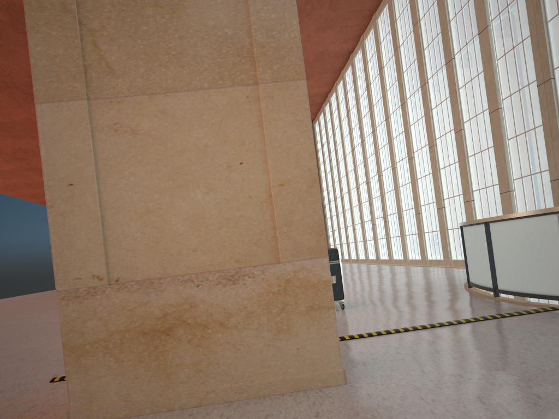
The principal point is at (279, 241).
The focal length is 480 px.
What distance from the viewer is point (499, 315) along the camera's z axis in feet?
27.2

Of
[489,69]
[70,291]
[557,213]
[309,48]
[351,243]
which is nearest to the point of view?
[70,291]

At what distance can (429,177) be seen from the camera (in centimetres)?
2812

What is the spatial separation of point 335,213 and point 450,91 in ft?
101

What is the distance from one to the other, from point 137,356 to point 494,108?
19841mm

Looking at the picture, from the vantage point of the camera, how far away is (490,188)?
21.9 m

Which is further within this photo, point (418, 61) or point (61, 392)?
point (418, 61)

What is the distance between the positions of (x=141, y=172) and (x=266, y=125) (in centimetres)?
151

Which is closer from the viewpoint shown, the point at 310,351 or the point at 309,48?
the point at 310,351

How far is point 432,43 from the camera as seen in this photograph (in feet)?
84.8

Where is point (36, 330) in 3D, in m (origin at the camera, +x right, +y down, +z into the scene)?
(-8.07, 2.98, 16.04)

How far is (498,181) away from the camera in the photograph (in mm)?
21178

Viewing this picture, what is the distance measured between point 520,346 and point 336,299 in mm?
5830

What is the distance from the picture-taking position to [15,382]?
7926mm

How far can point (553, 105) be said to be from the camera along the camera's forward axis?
665 inches

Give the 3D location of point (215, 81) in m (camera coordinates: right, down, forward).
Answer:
(-0.73, -1.83, 5.51)

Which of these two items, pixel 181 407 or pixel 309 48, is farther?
pixel 309 48

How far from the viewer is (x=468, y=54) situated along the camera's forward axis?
73.2ft

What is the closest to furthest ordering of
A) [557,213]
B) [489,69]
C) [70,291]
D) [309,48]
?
[70,291] < [557,213] < [489,69] < [309,48]

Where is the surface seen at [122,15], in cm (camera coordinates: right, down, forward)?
(-178, -255, 545)

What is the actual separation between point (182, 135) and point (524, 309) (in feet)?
22.8

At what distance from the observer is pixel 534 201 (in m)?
18.8

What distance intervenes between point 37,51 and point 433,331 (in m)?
6.75
